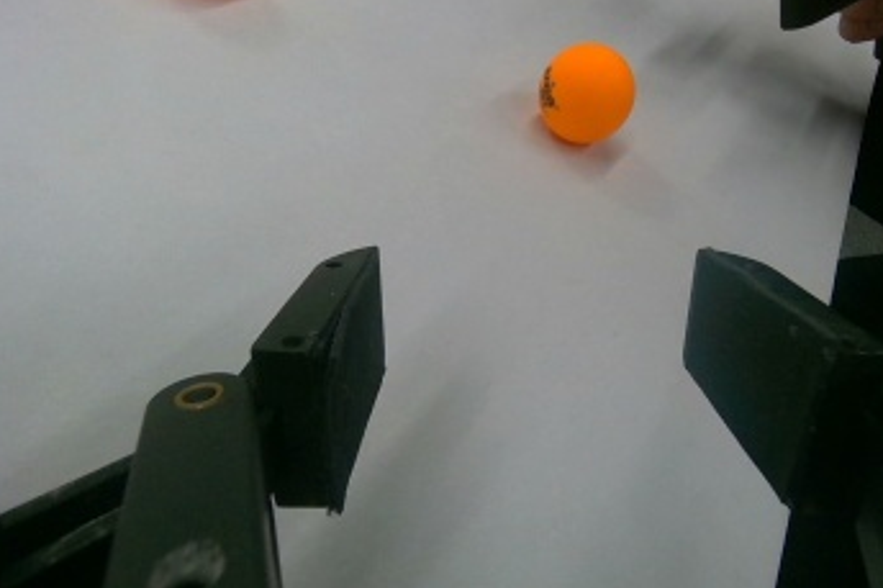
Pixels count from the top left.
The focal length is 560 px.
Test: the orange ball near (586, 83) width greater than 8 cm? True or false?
False
